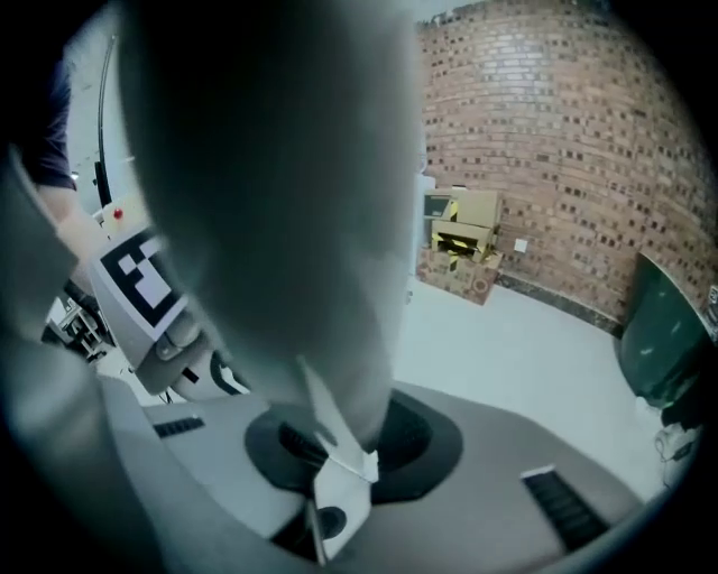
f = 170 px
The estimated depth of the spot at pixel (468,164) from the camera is 1050 mm.
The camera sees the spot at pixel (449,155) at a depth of 1124 mm.
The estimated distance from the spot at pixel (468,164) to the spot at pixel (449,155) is 187 mm.
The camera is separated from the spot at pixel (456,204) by 1015 mm.
